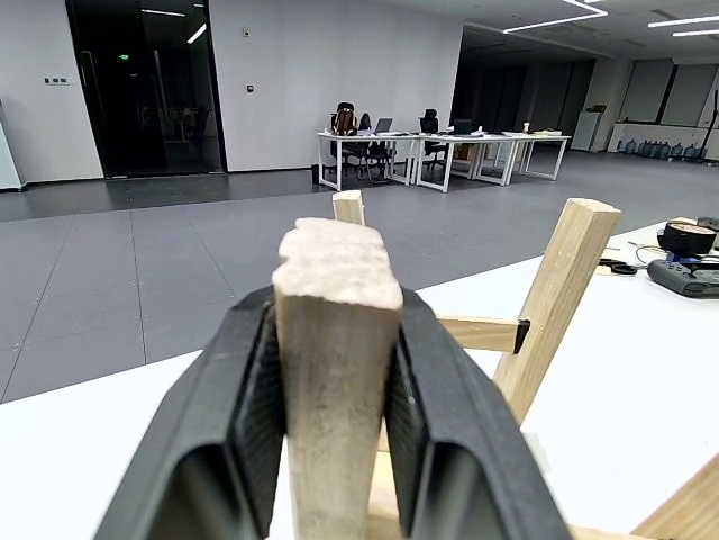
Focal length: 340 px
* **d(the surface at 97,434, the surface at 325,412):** 0.371 m.
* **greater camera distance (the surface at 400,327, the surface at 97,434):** The surface at 97,434.
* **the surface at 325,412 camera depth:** 0.073 m.
